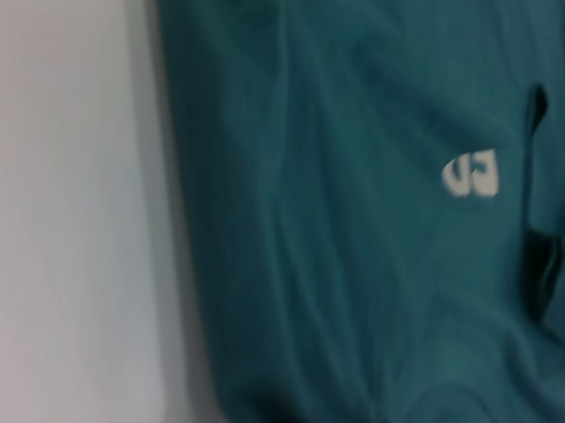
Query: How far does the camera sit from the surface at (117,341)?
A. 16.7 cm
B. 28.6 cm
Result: A.
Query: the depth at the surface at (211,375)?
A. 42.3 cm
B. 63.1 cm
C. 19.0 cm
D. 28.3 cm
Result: C.
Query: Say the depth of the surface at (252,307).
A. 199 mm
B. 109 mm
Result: A.
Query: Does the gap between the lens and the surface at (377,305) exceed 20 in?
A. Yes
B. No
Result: B.
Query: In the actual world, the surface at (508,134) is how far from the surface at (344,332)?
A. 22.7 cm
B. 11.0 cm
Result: A.
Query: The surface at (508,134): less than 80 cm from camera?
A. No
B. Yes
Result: B.
